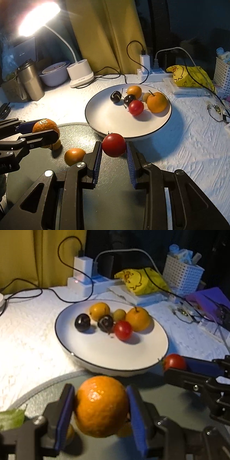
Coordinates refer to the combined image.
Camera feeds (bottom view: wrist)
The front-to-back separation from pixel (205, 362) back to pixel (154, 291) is 0.238 m.
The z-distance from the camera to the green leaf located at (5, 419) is 0.135 m.
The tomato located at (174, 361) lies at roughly 0.168 m from the camera.
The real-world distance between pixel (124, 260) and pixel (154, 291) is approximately 0.116 m.
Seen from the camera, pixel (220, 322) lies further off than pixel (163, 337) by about 0.103 m.
